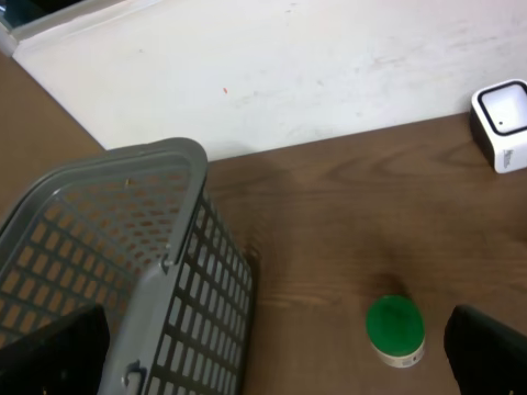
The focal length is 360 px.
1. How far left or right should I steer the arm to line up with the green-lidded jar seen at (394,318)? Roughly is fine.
14 centimetres to the right
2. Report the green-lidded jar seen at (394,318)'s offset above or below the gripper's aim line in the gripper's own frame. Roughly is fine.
24 centimetres down
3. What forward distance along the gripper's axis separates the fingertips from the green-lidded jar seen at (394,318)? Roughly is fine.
24 centimetres
